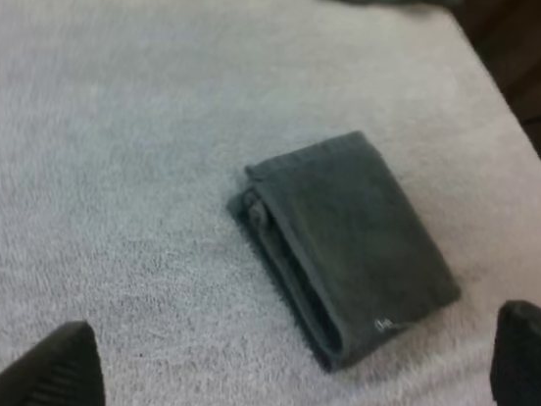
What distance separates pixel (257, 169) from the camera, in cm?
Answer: 42.2 centimetres
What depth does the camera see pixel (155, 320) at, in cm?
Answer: 35.5 centimetres
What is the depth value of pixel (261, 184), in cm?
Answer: 40.4 centimetres
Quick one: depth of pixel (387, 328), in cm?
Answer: 38.7 centimetres
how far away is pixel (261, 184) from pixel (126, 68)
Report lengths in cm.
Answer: 14.5 centimetres
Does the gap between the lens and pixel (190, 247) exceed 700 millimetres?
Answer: no
